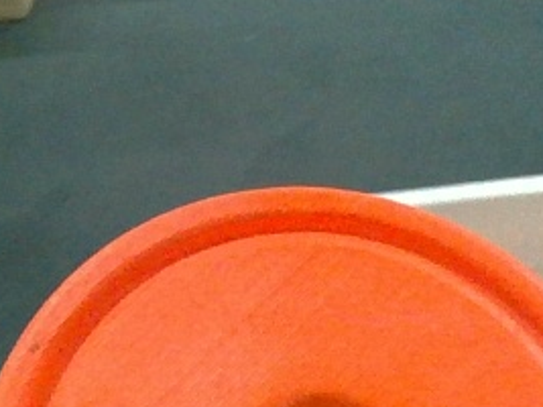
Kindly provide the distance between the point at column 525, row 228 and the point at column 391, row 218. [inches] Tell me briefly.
Straight-line distance, the point at column 525, row 228 to the point at column 391, row 218: 13.6 inches.
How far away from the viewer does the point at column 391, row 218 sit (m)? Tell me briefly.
The point at column 391, row 218 appears at a camera distance of 0.068 metres.
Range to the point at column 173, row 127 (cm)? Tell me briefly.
The point at column 173, row 127 sits 78.5 centimetres from the camera.
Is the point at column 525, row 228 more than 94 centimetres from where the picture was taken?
No.
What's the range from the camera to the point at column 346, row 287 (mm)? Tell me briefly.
The camera is separated from the point at column 346, row 287 by 67 millimetres.
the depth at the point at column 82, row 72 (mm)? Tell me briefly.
The point at column 82, row 72 lies at roughly 894 millimetres from the camera.
